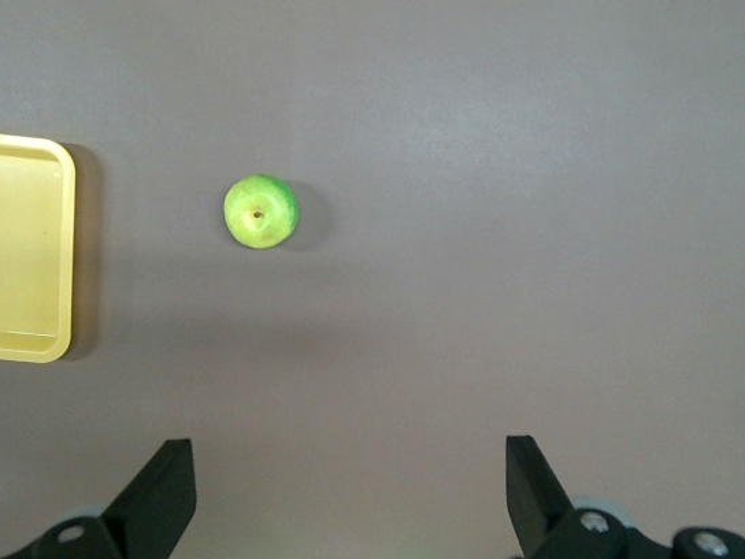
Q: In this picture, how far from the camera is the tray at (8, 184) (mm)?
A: 625 millimeters
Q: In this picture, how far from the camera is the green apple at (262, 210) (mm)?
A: 569 millimeters
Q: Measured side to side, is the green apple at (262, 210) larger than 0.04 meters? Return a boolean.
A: true
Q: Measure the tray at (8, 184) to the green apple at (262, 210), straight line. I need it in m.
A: 0.323 meters
